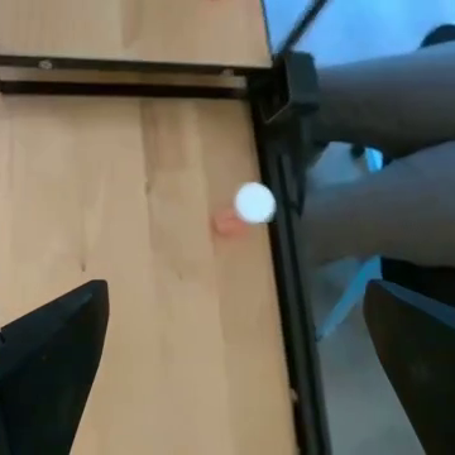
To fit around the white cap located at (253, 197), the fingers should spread 2.7 cm.
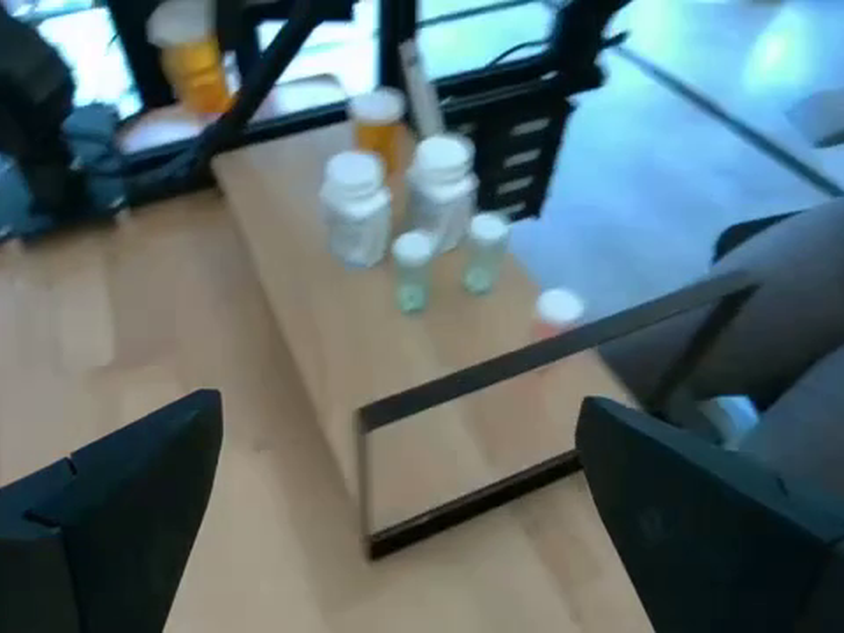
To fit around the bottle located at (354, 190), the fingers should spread 5.0 cm.
